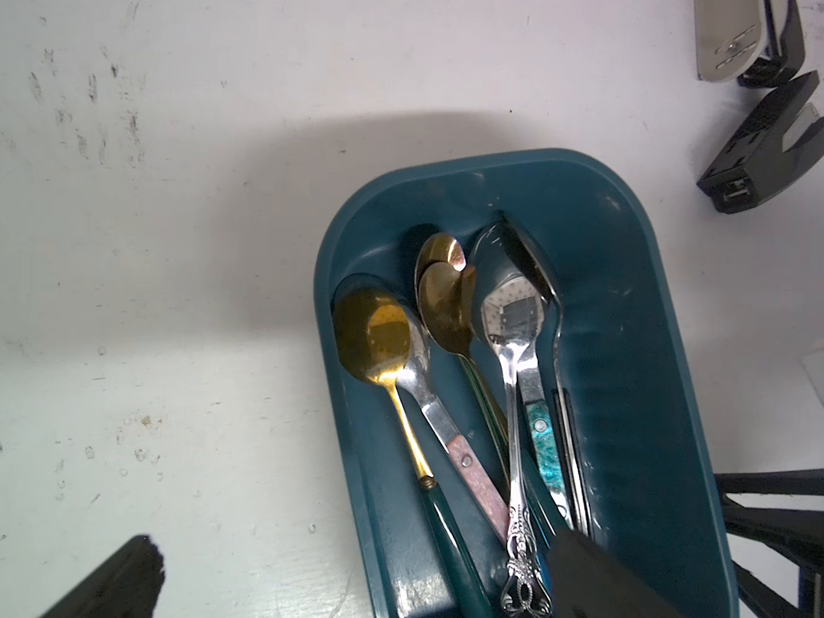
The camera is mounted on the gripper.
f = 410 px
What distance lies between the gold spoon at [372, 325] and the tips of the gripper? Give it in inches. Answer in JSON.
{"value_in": 5.0}

